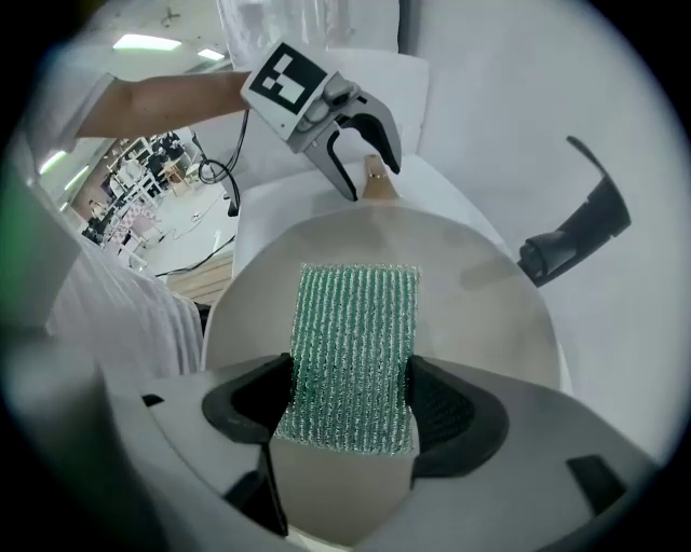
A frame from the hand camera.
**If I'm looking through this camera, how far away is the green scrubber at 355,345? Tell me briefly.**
8.8 cm or so.

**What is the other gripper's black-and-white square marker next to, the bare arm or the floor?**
The bare arm.

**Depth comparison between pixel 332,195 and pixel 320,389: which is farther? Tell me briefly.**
Pixel 332,195 is the more distant one.

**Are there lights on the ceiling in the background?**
Yes, there are.

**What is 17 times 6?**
17 times 6 is 102.

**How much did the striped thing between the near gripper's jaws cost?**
I can't tell its price from the photo.

